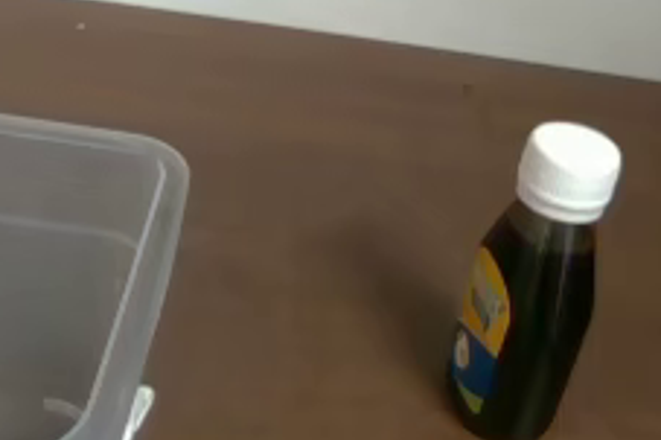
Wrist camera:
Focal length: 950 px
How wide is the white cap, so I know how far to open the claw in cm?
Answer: Approximately 2.9 cm
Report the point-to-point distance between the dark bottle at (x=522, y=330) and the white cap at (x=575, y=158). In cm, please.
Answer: Approximately 6.2 cm
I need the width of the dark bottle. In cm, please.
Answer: Approximately 3.9 cm
